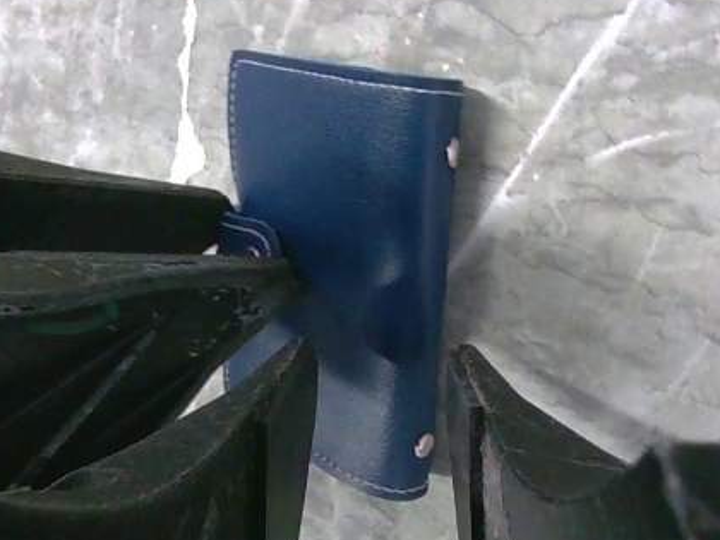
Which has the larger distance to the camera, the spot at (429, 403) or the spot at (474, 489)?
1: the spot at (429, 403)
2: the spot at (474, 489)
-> 1
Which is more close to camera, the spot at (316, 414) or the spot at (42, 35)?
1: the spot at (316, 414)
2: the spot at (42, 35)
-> 1
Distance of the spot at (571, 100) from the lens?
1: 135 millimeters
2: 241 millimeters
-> 1
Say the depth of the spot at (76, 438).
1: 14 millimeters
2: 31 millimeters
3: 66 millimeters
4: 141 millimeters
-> 4
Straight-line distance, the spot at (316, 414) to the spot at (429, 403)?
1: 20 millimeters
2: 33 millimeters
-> 2
